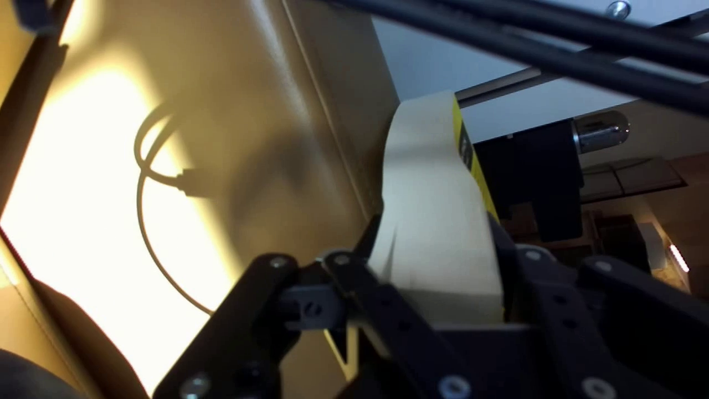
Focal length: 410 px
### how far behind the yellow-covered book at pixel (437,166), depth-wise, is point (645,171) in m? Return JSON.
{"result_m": 4.06}

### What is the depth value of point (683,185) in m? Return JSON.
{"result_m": 3.89}

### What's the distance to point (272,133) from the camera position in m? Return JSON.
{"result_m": 0.17}

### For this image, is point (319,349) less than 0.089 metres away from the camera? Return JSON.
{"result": false}

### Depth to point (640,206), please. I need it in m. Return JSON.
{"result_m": 4.06}

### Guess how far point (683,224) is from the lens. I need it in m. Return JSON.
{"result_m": 3.74}

